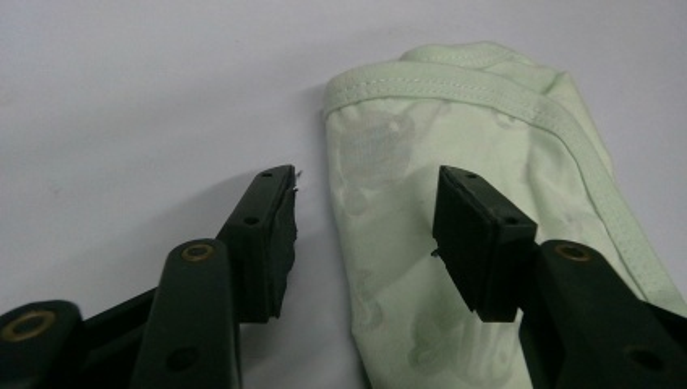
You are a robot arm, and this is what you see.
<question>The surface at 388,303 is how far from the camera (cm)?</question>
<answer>10.0cm.</answer>
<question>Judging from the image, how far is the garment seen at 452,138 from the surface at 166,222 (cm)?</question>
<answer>8.8cm.</answer>
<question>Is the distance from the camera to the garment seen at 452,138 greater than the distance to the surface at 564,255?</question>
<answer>Yes.</answer>
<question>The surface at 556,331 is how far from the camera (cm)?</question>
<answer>5.8cm.</answer>
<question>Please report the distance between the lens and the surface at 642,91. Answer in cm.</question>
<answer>18.7cm.</answer>
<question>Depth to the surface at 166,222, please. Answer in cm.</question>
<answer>9.6cm.</answer>
